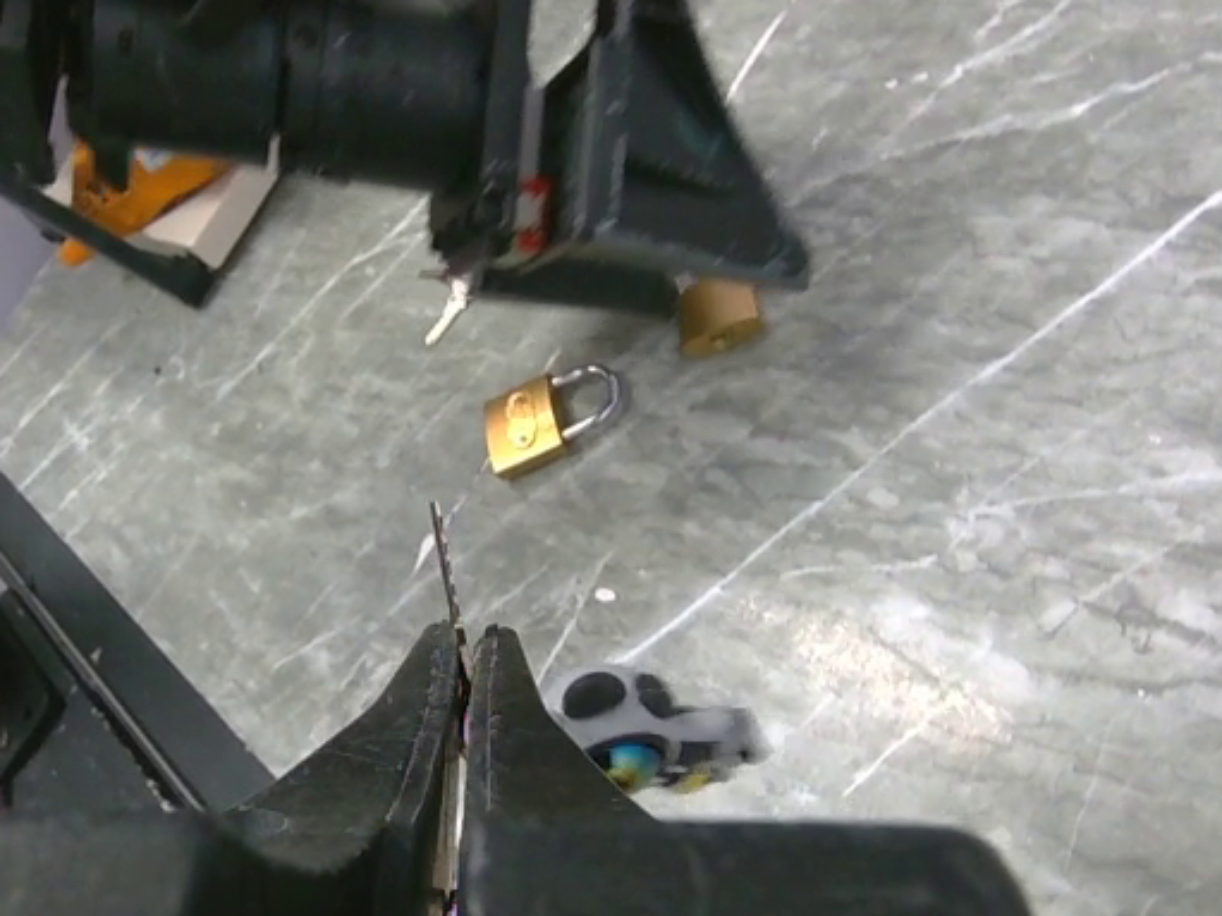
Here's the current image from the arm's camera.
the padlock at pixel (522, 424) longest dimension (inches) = 2.3
